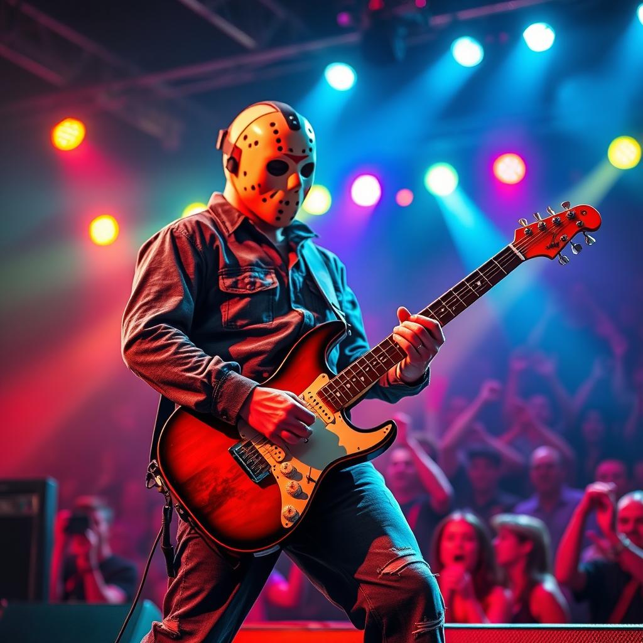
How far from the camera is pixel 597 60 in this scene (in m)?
6.62

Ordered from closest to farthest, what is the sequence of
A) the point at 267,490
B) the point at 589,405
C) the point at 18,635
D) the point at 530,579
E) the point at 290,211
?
the point at 267,490
the point at 290,211
the point at 18,635
the point at 530,579
the point at 589,405

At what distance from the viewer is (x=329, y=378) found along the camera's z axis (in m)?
2.26

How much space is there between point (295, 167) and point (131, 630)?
1784 millimetres

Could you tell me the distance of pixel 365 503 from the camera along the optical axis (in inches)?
82.9

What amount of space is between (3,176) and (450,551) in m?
5.64

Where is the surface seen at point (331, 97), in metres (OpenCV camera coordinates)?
(0.09, -2.03, 7.26)

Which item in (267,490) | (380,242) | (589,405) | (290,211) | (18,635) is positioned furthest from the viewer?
(380,242)

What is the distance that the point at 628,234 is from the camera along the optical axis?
7160 mm

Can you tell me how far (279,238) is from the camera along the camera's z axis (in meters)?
2.61

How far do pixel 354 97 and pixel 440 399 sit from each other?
9.29ft

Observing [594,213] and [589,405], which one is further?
[589,405]

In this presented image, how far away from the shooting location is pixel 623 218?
23.5 feet

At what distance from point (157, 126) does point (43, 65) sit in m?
1.25

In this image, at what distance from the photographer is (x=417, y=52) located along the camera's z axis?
6723mm

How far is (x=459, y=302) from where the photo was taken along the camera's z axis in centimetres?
233

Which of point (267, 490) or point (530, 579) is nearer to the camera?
point (267, 490)

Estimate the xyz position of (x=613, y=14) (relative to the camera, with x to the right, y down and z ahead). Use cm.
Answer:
(227, -239, 621)

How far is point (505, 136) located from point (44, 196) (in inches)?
177

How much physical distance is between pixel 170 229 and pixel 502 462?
450cm

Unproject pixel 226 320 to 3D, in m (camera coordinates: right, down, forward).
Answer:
(-0.28, 0.00, 2.32)

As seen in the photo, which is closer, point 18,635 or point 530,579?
point 18,635

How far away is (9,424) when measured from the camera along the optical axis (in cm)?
805
